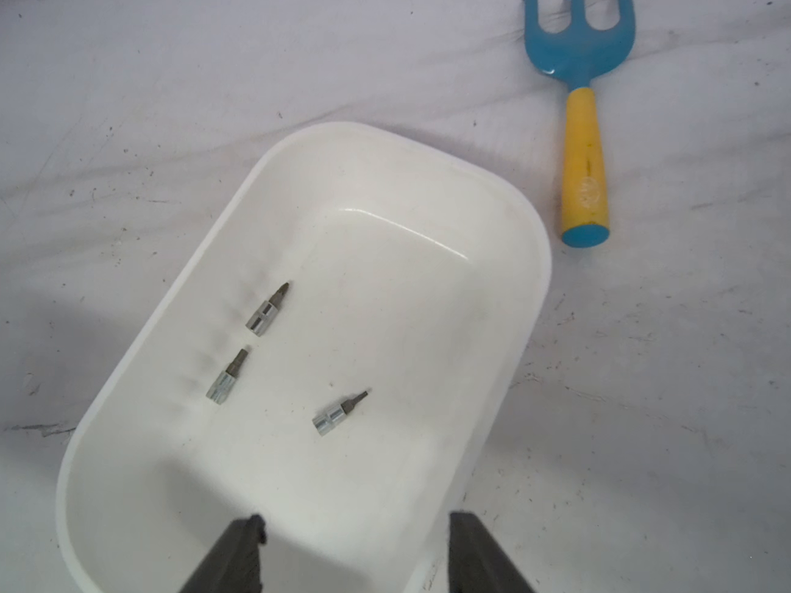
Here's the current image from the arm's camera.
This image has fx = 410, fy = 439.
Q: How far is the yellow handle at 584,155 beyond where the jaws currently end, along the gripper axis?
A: 20.2 cm
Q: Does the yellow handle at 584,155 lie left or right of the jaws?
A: right
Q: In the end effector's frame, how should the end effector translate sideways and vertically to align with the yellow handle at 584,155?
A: right: 14.2 cm, up: 5.2 cm
